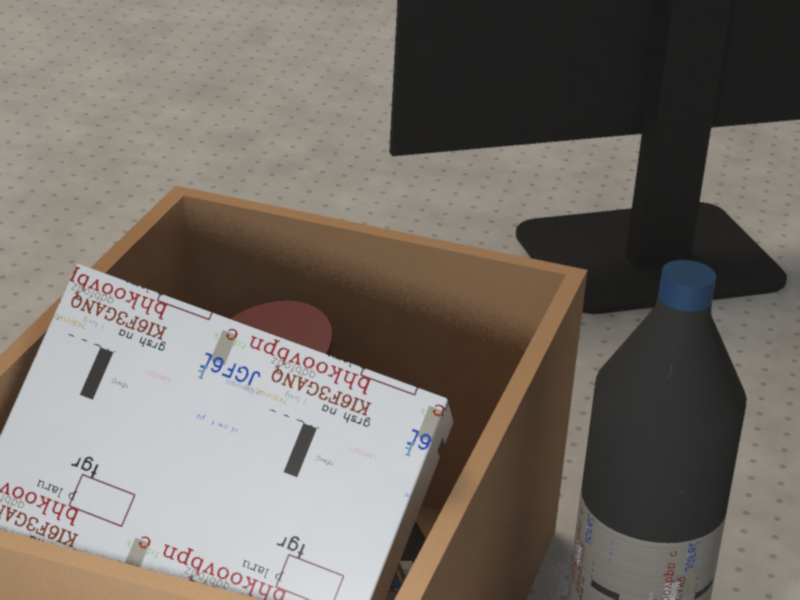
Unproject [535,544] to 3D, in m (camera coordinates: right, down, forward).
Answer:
(0.093, 0.167, 1.175)

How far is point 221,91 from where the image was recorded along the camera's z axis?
74.85 inches

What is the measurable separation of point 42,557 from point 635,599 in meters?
0.36

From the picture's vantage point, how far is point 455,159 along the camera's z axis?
1.78 meters

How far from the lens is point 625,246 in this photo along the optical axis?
1618 millimetres

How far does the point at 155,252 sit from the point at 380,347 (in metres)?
0.17

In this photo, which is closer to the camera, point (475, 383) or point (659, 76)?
point (475, 383)

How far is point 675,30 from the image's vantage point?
4.804 ft

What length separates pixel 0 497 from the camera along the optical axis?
0.92m

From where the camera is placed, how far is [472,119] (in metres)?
1.48

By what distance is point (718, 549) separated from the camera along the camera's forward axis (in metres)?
1.03

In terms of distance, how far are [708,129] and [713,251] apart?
0.464 feet

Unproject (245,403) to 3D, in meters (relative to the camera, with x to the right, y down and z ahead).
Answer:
(-0.083, 0.056, 0.924)

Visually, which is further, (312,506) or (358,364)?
(358,364)

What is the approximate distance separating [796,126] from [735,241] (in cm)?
31.8

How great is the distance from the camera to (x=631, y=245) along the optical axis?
158.5cm

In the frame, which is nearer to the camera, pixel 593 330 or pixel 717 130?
pixel 593 330

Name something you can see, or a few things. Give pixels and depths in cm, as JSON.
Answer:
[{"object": "monitor", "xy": [601, 92], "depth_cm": 150.5}]
